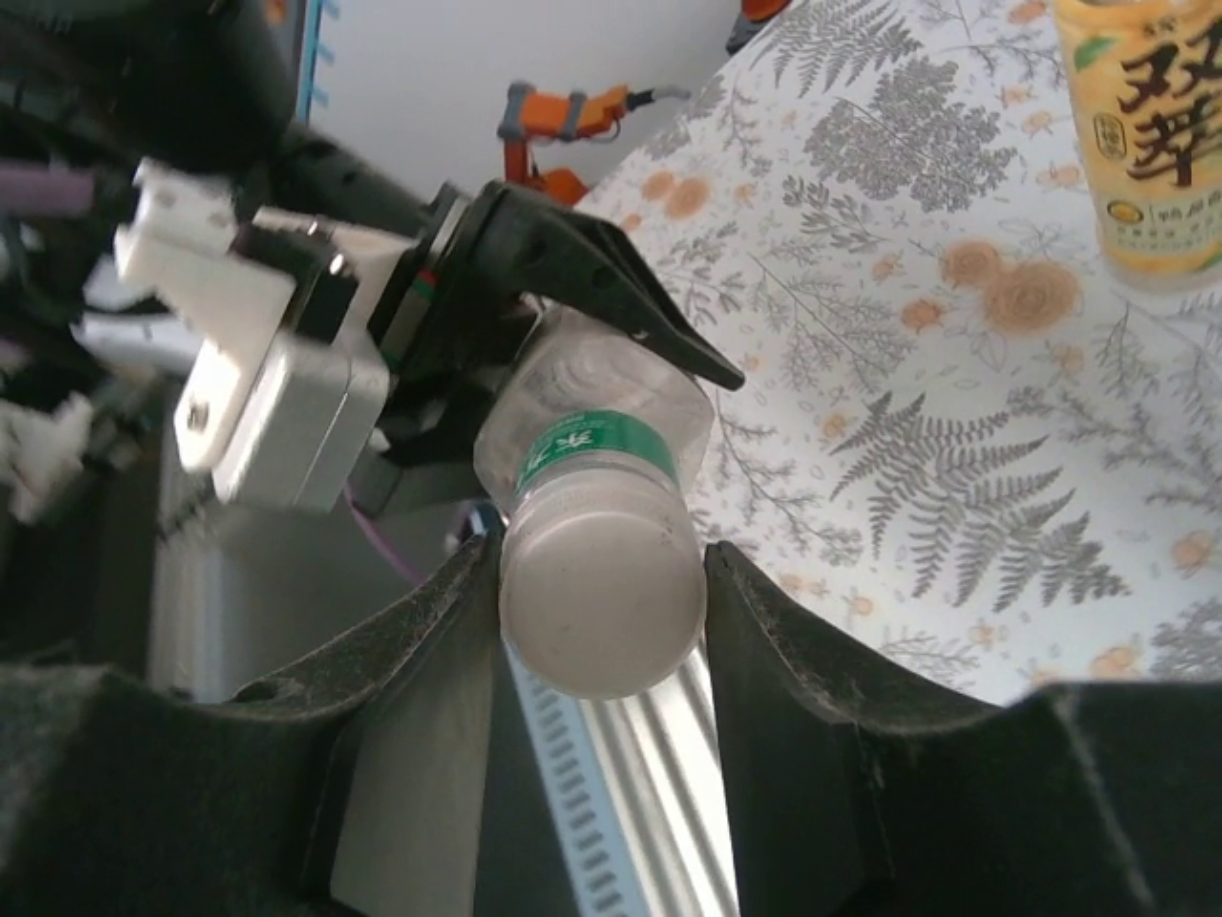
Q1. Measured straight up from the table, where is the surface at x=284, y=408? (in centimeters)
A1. It's 31.8cm up.

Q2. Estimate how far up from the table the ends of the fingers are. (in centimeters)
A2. The drop is 27.1cm.

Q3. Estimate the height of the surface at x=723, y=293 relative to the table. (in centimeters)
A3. It's 0.0cm up.

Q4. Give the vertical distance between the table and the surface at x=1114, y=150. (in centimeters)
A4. Its height is 10.3cm.

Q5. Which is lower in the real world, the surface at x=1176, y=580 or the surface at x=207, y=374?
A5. The surface at x=1176, y=580 is lower.

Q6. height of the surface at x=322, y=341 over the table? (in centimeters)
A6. It's 31.7cm up.

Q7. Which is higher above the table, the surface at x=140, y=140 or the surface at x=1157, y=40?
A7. The surface at x=140, y=140 is higher.

